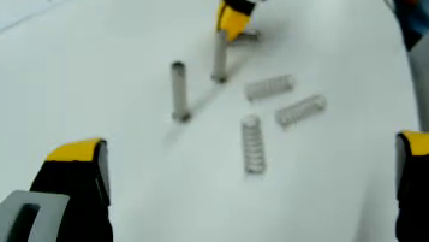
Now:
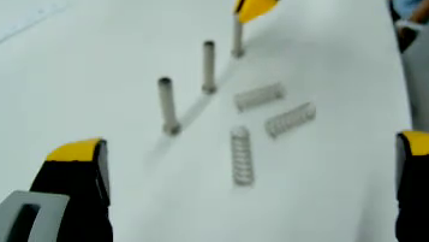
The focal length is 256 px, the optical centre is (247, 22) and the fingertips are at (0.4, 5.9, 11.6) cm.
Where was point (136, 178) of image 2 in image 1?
[144, 166]
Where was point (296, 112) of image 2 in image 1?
[306, 103]
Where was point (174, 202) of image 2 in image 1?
[183, 191]
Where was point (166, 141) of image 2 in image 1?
[176, 129]
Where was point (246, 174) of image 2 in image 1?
[257, 163]
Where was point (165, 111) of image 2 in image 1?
[175, 98]
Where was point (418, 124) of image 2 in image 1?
[426, 119]
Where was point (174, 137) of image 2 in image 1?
[184, 125]
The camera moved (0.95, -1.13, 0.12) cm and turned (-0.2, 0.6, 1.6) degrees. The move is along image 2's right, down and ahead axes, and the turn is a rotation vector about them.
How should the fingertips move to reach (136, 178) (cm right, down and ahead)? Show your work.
Same point in image 1: (144, 166)
Lens distortion: too large to triangulate
Depth ≈ 15.7 cm
Right of the camera ≈ -8.6 cm
Down from the camera ≈ 12.1 cm
From the fingertips = (right, down, depth) - fingertips = (-8.6, 12.1, 15.7) - (0.4, 5.9, 11.6) = (-9.0, 6.2, 4.1) cm
Between the fingers? no
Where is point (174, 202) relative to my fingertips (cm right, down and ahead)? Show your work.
Same point in image 1: (183, 191)
Lens distortion: too large to triangulate
Depth ≈ 14.5 cm
Right of the camera ≈ -5.2 cm
Down from the camera ≈ 13.0 cm
From the fingertips = (right, down, depth) - fingertips = (-5.2, 13.0, 14.5) - (0.4, 5.9, 11.6) = (-5.6, 7.1, 2.9) cm
Between the fingers? no
